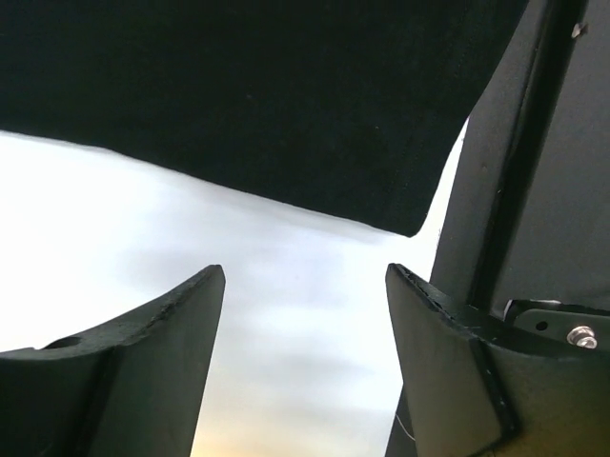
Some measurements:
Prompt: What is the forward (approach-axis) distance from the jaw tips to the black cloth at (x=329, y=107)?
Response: 75 mm

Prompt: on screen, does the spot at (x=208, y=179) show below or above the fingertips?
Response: Above

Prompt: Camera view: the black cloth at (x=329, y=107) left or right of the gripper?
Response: Right

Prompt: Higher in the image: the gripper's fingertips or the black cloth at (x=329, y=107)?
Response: The black cloth at (x=329, y=107)

